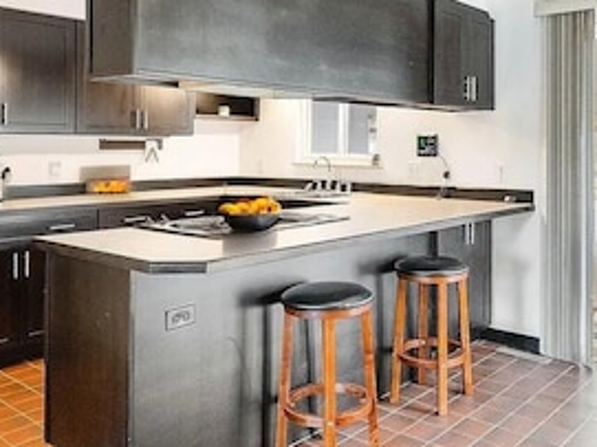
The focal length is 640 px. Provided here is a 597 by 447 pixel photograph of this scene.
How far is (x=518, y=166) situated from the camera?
13.1 feet

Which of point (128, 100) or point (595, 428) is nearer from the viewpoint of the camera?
point (595, 428)

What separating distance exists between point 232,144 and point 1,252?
101 inches

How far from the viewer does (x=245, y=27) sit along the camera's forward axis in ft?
8.76

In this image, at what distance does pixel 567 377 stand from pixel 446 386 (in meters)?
0.92

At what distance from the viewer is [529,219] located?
3.96 meters

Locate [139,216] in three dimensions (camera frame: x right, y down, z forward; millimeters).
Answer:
(-1076, -71, 4705)

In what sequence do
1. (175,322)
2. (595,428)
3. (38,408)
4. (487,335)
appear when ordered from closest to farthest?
(175,322)
(595,428)
(38,408)
(487,335)

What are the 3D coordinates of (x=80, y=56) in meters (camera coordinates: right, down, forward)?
(-1.48, -1.18, 4.57)

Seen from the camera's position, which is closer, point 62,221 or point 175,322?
point 175,322

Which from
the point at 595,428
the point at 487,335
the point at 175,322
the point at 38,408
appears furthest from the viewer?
the point at 487,335

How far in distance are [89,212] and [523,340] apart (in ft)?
9.66

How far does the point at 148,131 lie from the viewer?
5.00 m

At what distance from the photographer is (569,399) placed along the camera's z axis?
332cm

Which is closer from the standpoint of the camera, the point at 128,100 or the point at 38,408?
the point at 38,408

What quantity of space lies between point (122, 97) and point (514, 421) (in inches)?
135

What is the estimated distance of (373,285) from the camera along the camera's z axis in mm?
3396

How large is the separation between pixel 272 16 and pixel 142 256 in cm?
120

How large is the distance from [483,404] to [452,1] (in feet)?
7.61

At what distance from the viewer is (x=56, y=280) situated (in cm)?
268

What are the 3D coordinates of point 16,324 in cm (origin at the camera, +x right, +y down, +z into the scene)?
(-163, 57, 416)

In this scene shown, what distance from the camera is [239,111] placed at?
18.9 ft

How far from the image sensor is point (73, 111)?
459 centimetres
